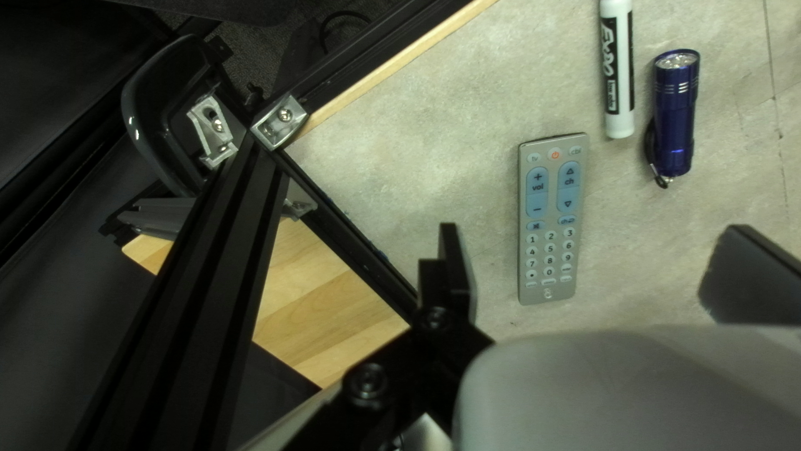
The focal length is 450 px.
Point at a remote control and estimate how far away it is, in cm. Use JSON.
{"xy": [552, 155], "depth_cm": 30.7}
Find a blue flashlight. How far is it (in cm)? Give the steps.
Position in the image: (668, 135)
Edge pixels: (665, 187), (676, 49)
Size in pixels = √((676 - 665)² + (187 - 49)²) = 138 px
True size ≈ 9.8 cm
Depth = focal length × true size / size in pixels = 450 × 9.8 / 138 = 32.0 cm
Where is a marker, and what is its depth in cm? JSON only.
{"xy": [610, 54], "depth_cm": 27.5}
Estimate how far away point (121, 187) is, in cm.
75.1
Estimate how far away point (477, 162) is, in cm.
32.7
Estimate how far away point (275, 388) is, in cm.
54.4
